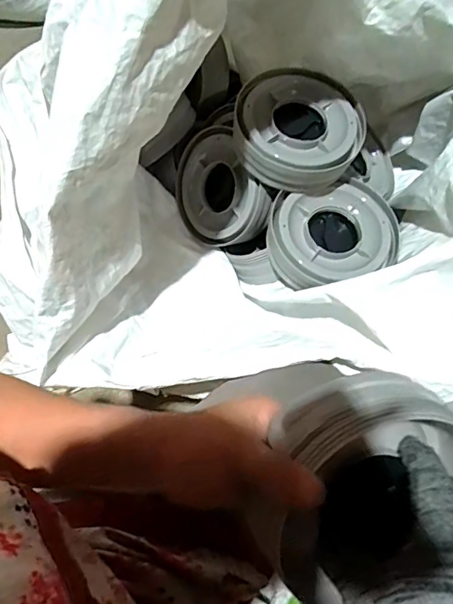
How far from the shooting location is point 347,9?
1.554 ft

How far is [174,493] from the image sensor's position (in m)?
0.313

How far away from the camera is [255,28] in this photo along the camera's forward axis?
677 millimetres

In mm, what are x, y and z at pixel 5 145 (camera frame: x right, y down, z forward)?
(-324, -229, 702)

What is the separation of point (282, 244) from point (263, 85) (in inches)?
8.04

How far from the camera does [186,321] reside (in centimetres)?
71.4

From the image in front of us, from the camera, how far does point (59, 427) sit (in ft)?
1.050

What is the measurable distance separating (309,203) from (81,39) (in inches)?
13.25

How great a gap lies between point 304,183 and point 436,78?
22.6 cm

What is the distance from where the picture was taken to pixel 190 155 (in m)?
0.695

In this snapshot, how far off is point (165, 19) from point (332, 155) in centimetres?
28.7

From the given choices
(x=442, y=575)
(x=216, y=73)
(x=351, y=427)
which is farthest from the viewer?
(x=216, y=73)

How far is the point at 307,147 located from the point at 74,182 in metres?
0.319

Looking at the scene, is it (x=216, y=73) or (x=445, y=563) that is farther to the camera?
(x=216, y=73)

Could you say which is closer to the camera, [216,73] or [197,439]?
[197,439]

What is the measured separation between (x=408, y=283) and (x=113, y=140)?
0.319 m

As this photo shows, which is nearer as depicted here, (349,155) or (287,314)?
(349,155)

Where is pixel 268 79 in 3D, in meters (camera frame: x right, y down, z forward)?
(0.054, -0.284, 0.613)

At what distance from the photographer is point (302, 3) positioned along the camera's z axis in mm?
591

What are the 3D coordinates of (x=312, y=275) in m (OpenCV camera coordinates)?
(0.106, -0.033, 0.592)

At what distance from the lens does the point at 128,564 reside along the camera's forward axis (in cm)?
38.6

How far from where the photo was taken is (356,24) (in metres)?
0.485

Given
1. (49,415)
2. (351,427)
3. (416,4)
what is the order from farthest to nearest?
(416,4) > (49,415) > (351,427)
